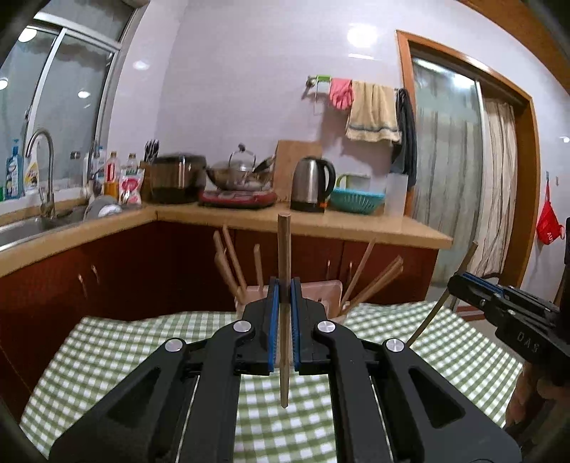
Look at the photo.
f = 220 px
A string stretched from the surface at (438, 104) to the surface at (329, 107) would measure 37.6 inches.
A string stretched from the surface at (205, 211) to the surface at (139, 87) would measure 45.8 inches.
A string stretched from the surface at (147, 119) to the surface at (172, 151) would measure 13.2 inches.
